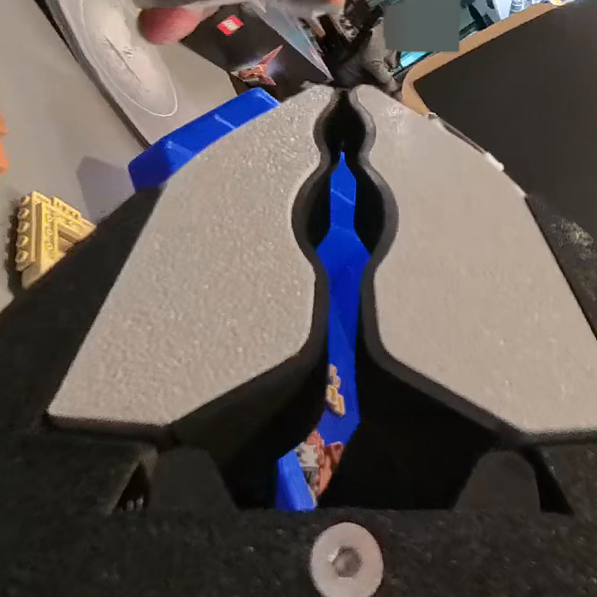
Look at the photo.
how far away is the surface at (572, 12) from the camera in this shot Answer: 64.6 centimetres
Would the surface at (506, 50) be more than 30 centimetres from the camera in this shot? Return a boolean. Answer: true
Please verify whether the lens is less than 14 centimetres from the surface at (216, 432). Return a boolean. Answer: true
